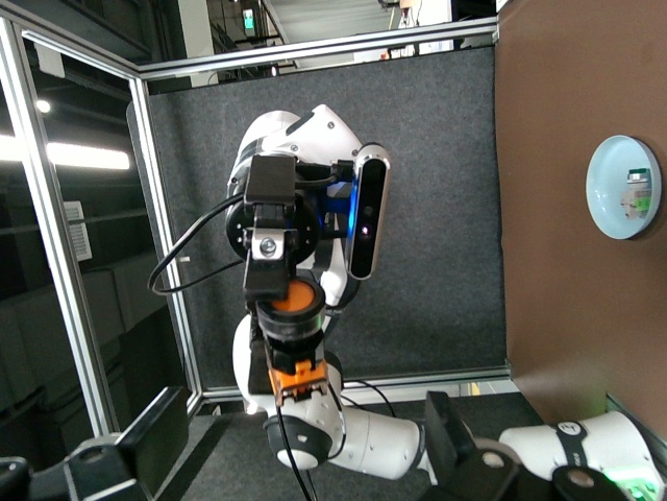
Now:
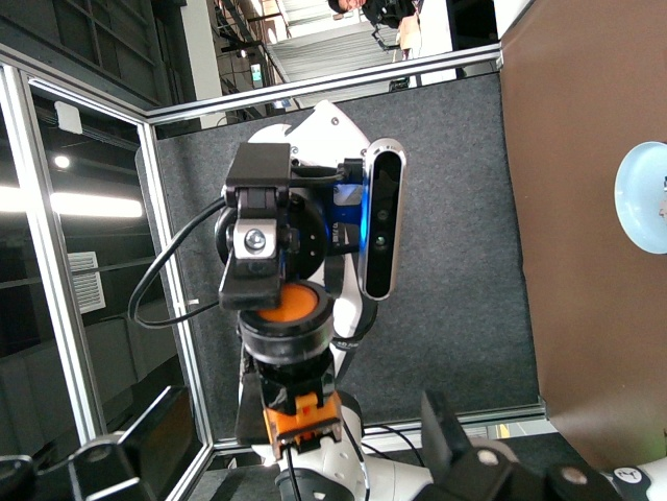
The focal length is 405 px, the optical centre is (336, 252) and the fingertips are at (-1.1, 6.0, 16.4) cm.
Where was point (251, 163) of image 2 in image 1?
[264, 179]
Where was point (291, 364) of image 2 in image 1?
[293, 341]
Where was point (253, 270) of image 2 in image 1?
[265, 268]
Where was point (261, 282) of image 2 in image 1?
[273, 280]
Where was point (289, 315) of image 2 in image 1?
[293, 306]
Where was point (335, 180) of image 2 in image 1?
[329, 182]
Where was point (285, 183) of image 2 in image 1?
[291, 199]
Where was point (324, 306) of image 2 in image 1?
[320, 299]
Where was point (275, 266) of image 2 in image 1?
[283, 266]
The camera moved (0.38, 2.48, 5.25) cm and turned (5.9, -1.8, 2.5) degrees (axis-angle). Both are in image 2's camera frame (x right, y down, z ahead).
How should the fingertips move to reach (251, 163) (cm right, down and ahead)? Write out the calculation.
Same point in image 1: (264, 179)
Lens distortion: small
Without the rotation = (264, 179) rotated by (-5.9, 1.8, -2.5) degrees = (276, 225)
Shift in y = 225 - 163 = 62 px
Pixels from centre = 225 - 252 = -27 px
Depth = (focal length * move down - pixels from centre * move ahead) / shift = (405 * 2.48 - (-27) * 5.25) / 62 = (1004.4 - (-141.75)) / 62 = 1146.15 / 62 = 18.5 cm
Right of the camera = (x - centre x) * depth / focal length = (251 - 336) * 18.5 / 405 = -3.9 cm
Down from the camera = (y - centre y) * depth / focal length = (163 - 252) * 18.5 / 405 = -4.1 cm
Offset = (right, down, depth) - fingertips = (-3.9, -4.1, 18.5) - (-1.1, 6.0, 16.4) = (-2.8, -10.1, 2.1) cm
Between the fingers? no
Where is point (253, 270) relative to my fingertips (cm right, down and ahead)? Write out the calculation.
Same point in image 1: (265, 268)
Lens distortion: small
Without the rotation = (265, 268) rotated by (-5.9, 1.8, -2.5) degrees = (279, 313)
Shift in y = 313 - 270 = 43 px
Pixels from centre = 313 - 252 = 61 px
Depth = (focal length * move down - pixels from centre * move ahead) / shift = (405 * 2.48 - 61 * 5.25) / 43 = (1004.4 - 320.25) / 43 = 684.15 / 43 = 15.9 cm
Right of the camera = (x - centre x) * depth / focal length = (253 - 336) * 15.9 / 405 = -3.3 cm
Down from the camera = (y - centre y) * depth / focal length = (270 - 252) * 15.9 / 405 = 0.7 cm
Offset = (right, down, depth) - fingertips = (-3.3, 0.7, 15.9) - (-1.1, 6.0, 16.4) = (-2.2, -5.3, -0.5) cm
Between the fingers? no
